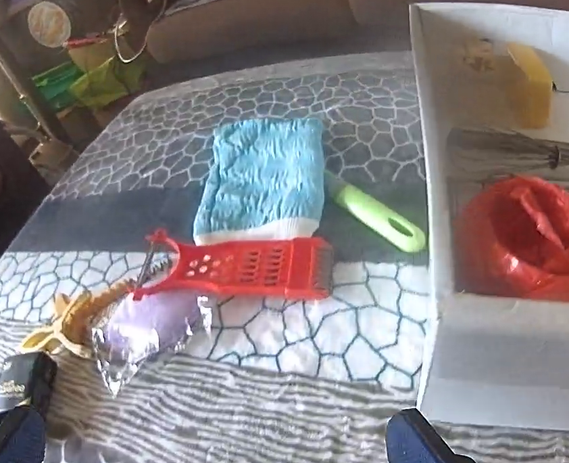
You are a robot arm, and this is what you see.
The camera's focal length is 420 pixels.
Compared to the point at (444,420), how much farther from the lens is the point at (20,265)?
22.6 centimetres

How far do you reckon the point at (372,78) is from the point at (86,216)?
39.5 centimetres

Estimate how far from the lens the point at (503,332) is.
13.1 centimetres

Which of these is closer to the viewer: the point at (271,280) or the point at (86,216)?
the point at (271,280)

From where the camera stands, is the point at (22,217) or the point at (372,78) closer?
the point at (372,78)

